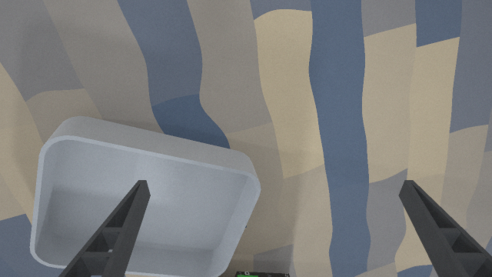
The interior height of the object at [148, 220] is 0.019 m.
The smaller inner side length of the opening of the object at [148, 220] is 0.077 m.
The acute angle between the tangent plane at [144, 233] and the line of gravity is 90°.
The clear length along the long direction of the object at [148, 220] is 0.101 m.
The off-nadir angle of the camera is 29°.
